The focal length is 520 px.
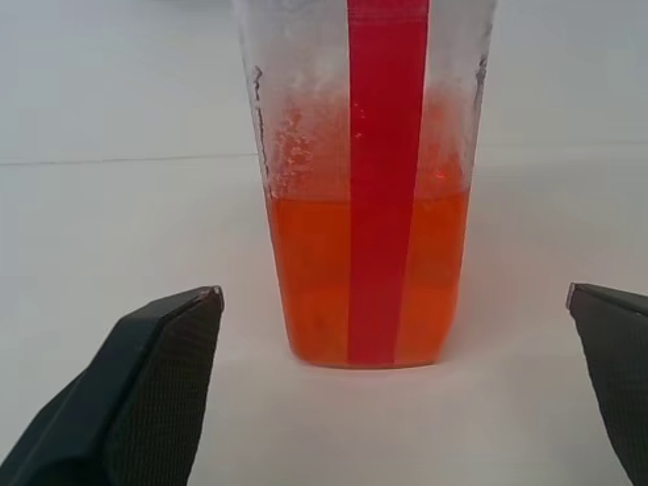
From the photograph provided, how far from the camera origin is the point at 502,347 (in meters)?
0.13

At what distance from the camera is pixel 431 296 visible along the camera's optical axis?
0.12m

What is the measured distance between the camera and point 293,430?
0.11 meters

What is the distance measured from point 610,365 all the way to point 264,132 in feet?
0.24

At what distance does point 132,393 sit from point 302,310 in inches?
2.28

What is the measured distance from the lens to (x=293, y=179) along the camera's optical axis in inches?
4.04

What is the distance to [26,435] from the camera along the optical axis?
0.06 meters

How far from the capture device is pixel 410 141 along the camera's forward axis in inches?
3.84

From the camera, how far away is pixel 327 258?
0.11 meters

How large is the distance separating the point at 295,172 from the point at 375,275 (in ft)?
0.10

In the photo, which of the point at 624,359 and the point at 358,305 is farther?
the point at 358,305

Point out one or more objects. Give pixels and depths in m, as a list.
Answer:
- bottle (368,150): 0.099 m
- drink (309,269): 0.113 m

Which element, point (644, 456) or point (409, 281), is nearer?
point (644, 456)

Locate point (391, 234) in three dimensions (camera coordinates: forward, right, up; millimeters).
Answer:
(108, 14, 2)

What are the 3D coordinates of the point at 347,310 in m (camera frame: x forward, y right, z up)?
(0.118, 0.006, -0.015)

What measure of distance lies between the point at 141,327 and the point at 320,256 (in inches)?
1.75

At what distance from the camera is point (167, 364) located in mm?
74
